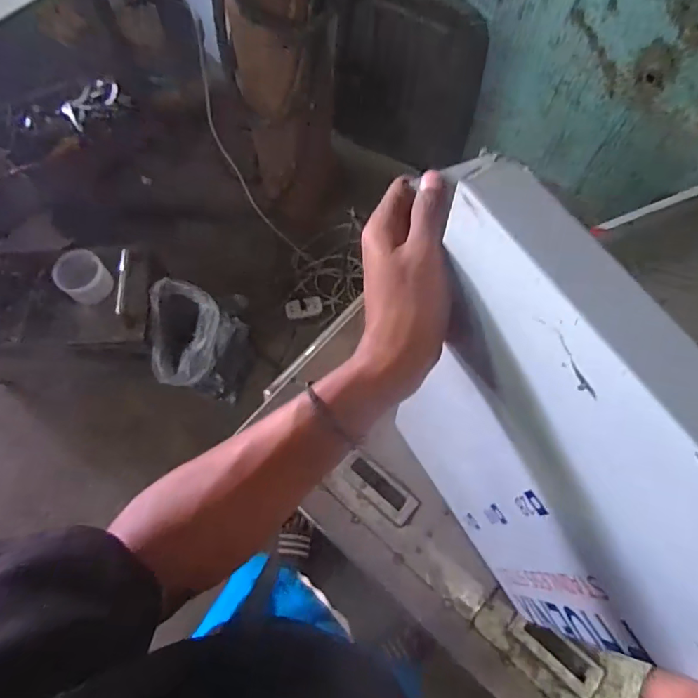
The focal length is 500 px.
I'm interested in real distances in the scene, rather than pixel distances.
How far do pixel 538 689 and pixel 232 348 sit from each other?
3.756ft

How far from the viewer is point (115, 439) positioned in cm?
153.7

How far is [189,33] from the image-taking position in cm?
165.6

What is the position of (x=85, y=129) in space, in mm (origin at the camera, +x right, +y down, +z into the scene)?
(-843, -701, 1594)

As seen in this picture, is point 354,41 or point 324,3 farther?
point 354,41

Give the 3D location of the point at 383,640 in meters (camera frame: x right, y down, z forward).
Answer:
(0.089, 0.751, 1.283)

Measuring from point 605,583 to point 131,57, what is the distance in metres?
1.822

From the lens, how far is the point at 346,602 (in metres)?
1.329

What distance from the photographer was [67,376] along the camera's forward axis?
4.664 ft

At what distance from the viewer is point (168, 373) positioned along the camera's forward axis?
133.8 cm

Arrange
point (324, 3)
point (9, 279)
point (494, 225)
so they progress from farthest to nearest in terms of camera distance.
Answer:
point (9, 279)
point (324, 3)
point (494, 225)

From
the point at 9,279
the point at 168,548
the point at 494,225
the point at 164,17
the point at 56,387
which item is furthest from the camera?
the point at 164,17

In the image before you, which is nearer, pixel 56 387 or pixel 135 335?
pixel 135 335

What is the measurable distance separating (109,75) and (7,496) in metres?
1.378

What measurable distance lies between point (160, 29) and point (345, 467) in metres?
1.658

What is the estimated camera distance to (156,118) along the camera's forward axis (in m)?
1.716

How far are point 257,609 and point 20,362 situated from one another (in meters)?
1.149

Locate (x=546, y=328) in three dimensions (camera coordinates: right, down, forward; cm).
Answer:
(10.0, -1.0, 25.2)

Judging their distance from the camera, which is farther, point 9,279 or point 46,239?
point 46,239

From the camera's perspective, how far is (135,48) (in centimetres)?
152.9

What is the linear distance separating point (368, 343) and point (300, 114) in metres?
1.100

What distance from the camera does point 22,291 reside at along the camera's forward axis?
4.180ft

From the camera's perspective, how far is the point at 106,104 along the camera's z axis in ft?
5.315
